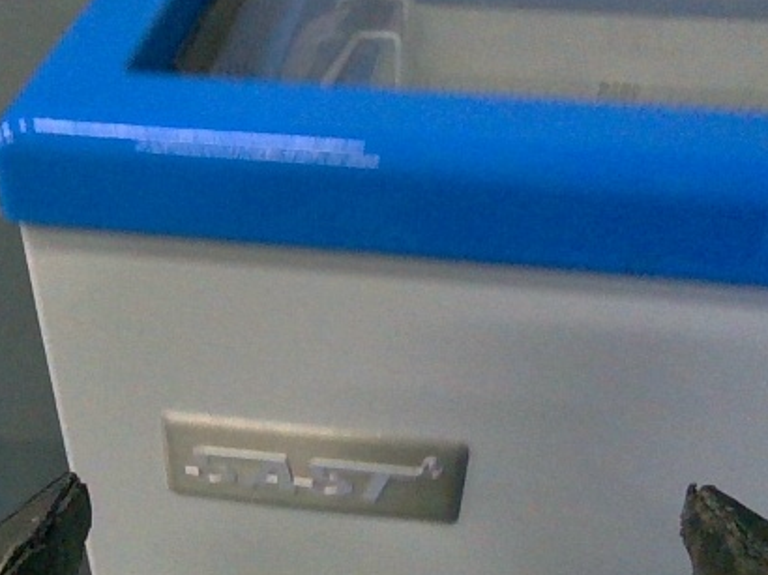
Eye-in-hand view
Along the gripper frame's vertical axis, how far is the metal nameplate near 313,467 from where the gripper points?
2.2 inches down.
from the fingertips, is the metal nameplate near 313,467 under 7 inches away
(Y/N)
Y.
